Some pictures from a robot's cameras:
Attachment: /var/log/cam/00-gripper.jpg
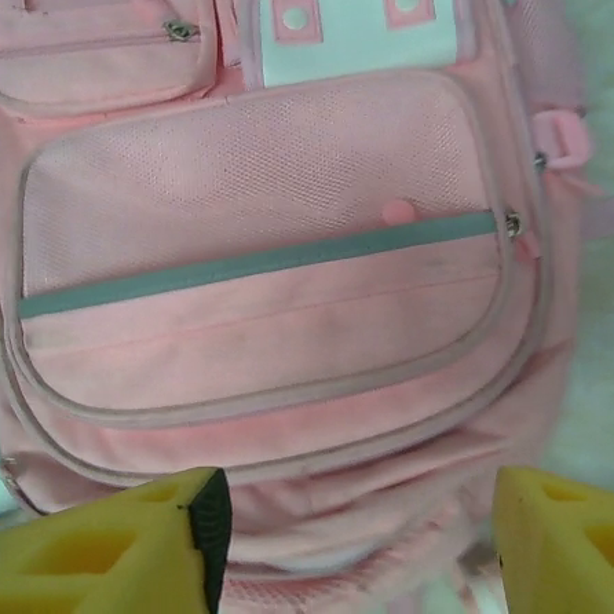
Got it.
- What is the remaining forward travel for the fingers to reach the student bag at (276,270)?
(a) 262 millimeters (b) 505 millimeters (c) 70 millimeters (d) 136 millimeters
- d
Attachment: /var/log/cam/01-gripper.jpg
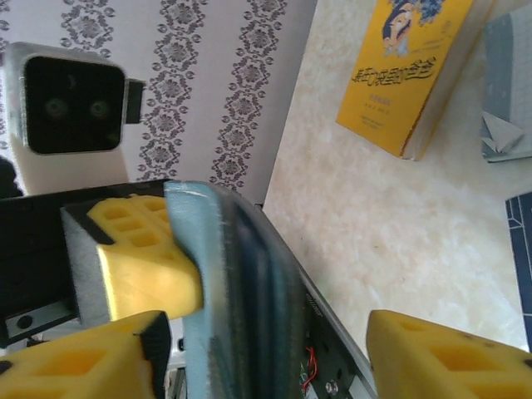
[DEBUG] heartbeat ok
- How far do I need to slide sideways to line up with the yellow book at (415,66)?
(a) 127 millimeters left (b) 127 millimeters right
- b
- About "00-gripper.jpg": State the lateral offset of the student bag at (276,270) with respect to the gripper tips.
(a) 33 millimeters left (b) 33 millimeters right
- a
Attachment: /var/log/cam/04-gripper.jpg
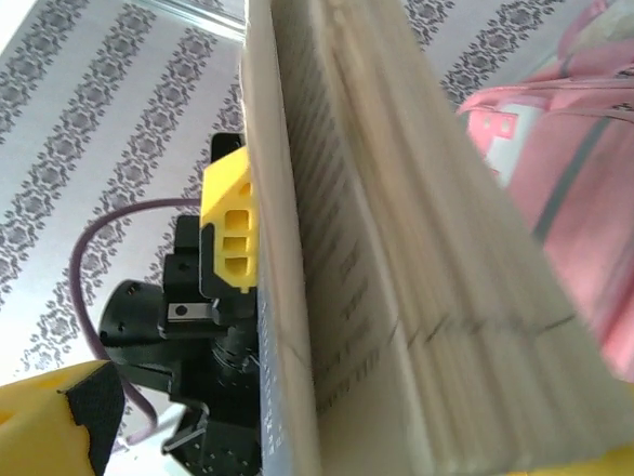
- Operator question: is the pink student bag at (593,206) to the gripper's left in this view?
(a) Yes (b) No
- b
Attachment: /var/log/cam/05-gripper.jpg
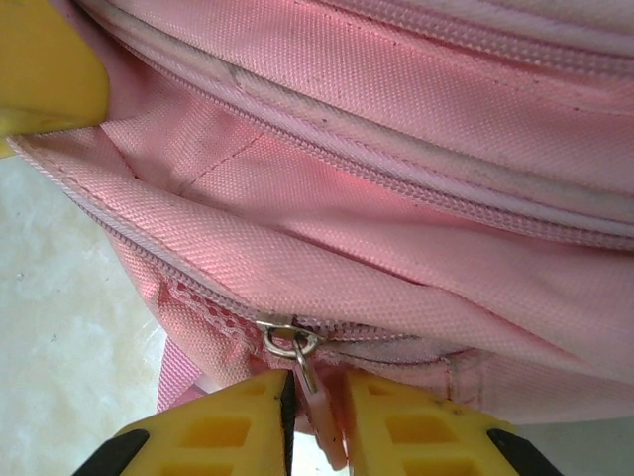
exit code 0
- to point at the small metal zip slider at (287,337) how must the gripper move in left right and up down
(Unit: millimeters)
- 7 millimeters left, 19 millimeters up
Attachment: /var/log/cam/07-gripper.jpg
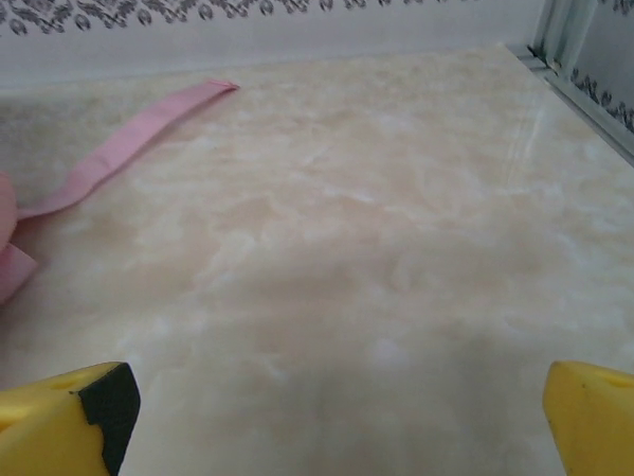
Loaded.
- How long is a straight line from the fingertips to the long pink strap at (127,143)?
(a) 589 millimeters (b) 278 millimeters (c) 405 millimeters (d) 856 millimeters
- b
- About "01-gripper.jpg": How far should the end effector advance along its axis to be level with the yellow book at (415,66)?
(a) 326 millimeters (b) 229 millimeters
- b
